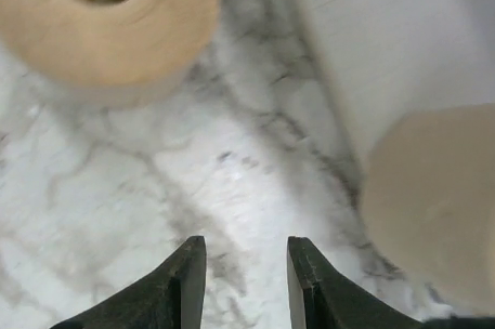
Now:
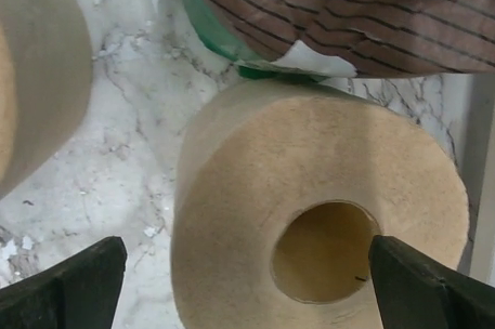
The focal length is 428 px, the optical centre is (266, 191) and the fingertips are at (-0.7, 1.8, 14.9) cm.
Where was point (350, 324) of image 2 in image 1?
[141, 23]
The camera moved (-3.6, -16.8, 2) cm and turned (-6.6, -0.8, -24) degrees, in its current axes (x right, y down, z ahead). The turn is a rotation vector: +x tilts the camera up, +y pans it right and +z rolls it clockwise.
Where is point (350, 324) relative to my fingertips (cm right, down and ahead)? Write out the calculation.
Same point in image 1: (141, 23)
Lens distortion: small
With the camera's turn undone = (141, 23) rotated by (6.6, 0.8, 24) degrees = (234, -73)
Parallax in y = -73 − 324 = -397 px
Pixels from centre = -73 − 191 = -264 px
Depth = (focal length × move down − pixels from centre × move ahead) / parallax = (428 × (-16.8) − (-264) × 2) / (-397) = (-7190.4 − (-528)) / (-397) = -6662.4 / (-397) = 16.8 cm
Right of the camera = (x − centre x) × depth / focal length = (350 − 266) × 16.8 / 428 = 3.3 cm
Down from the camera = (y − centre y) × depth / focal length = (324 − 191) × 16.8 / 428 = 5.2 cm
From the fingertips = (right, down, depth) − fingertips = (3.3, 5.2, 16.8) − (-0.7, 1.8, 14.9) = (4.0, 3.4, 1.9) cm
Is that point where the fingertips would close? no
